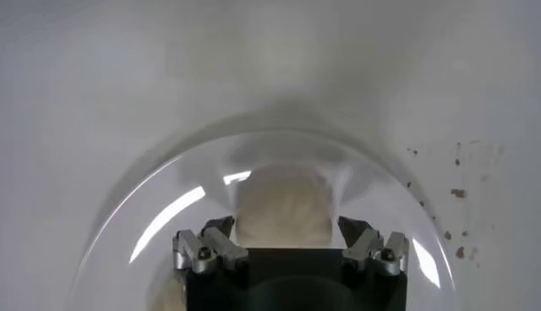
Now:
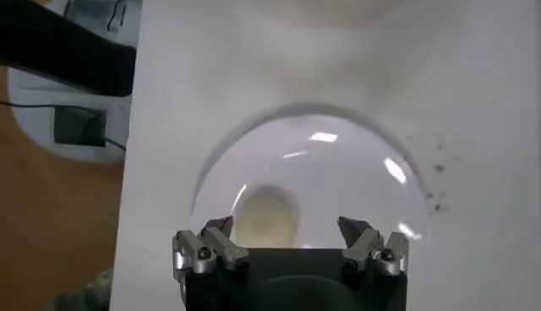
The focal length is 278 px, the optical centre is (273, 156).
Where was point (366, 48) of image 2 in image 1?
[336, 16]
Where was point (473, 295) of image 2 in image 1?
out of view
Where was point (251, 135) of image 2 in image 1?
[160, 170]
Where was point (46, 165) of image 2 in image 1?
out of view
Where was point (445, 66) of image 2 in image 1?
[454, 37]
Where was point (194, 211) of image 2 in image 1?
[80, 300]
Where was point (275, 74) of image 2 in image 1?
[197, 66]
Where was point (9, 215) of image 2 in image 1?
out of view
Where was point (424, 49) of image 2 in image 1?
[423, 13]
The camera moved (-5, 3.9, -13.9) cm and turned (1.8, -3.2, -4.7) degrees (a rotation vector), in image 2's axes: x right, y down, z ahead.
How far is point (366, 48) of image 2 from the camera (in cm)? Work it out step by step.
In image 1: (336, 16)
Lens distortion: small
Without the rotation = (336, 16) rotated by (-1.8, 3.2, 4.7) degrees = (362, 31)
Parallax in y = 31 - 48 = -17 px
Pixels from centre = 31 - 156 = -125 px
Depth = (focal length * move down - pixels from centre * move ahead) / parallax = (278 * 3.9 - (-125) * (-13.9)) / (-17) = (1084.2 - 1737.5) / (-17) = -653.3 / (-17) = 38.4 cm
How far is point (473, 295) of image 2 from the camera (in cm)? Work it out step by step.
In image 1: out of view, so can't triangulate
Depth ≈ 37.3 cm
